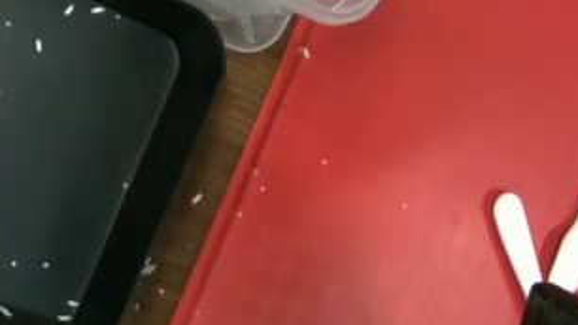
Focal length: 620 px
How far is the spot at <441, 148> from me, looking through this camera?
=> 37.7 cm
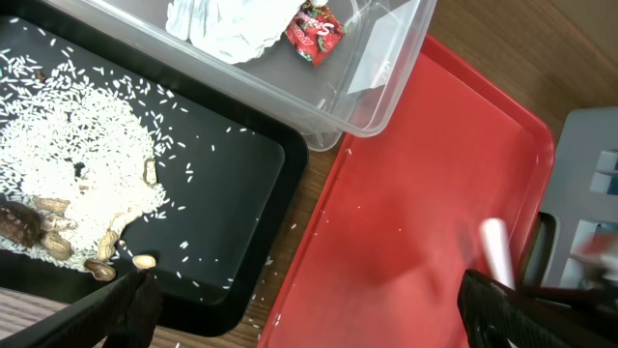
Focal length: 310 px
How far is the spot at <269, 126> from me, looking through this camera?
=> 28.3 cm
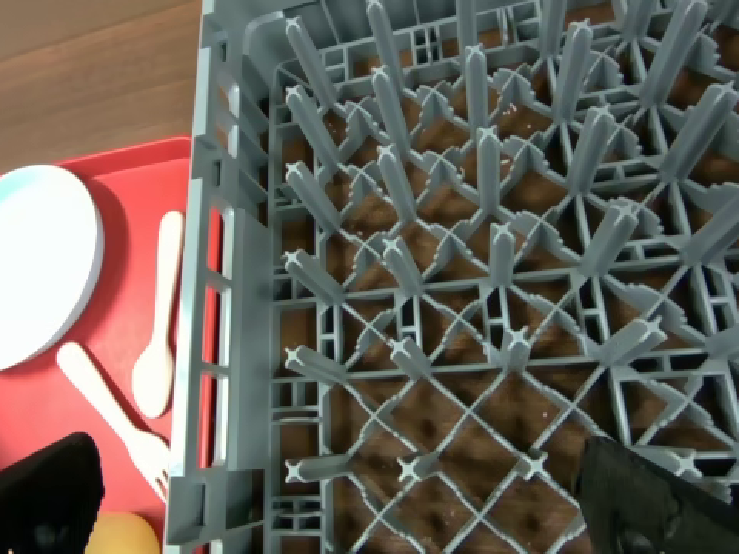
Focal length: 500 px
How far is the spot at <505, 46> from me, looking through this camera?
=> 35.7 cm
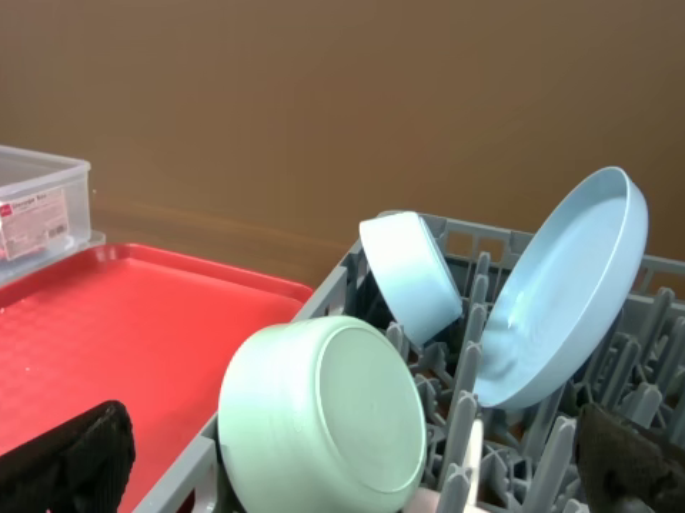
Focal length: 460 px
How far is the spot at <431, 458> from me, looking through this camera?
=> 30.8 cm
